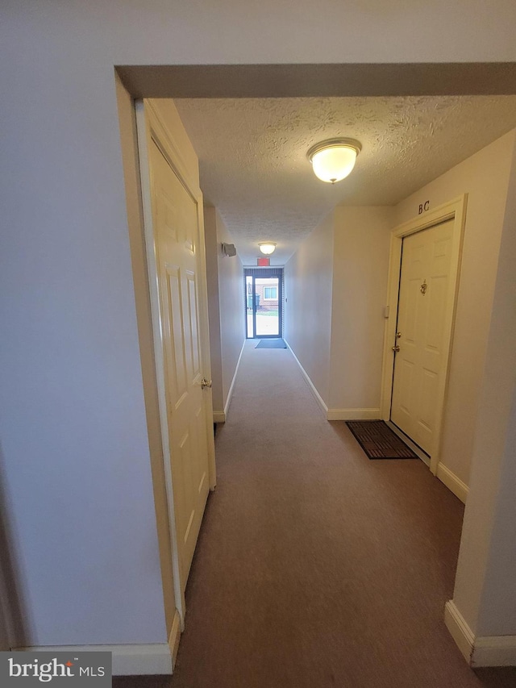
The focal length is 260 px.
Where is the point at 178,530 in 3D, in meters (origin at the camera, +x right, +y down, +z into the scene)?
(-0.35, 0.82, 1.16)

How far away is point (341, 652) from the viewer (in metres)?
1.09

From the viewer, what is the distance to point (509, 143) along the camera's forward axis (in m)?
1.50

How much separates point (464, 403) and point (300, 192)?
7.17ft

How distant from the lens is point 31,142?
0.75 meters

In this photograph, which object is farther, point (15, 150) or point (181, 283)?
point (181, 283)

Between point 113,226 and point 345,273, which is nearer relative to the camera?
point 113,226

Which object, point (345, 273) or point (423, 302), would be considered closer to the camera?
point (423, 302)

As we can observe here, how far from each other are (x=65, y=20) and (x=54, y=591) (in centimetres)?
183

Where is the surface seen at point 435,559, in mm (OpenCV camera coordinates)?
(1002, 1213, 1482)

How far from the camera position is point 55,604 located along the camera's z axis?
0.99 m

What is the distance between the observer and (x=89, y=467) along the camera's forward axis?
905mm

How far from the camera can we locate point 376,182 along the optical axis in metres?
2.23

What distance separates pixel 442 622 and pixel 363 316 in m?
2.44

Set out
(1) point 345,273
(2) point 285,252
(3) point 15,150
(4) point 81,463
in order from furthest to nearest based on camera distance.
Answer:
(2) point 285,252 → (1) point 345,273 → (4) point 81,463 → (3) point 15,150

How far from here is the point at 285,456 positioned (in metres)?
2.48

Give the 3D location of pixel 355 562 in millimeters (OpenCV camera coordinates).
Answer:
(546, 1217, 1465)

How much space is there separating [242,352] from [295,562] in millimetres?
5380

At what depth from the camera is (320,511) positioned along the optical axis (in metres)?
1.82

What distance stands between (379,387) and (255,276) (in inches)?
235

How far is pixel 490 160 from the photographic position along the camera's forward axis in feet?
5.45

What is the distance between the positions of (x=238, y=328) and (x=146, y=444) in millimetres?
4504

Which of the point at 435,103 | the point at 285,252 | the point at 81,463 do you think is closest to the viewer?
the point at 81,463
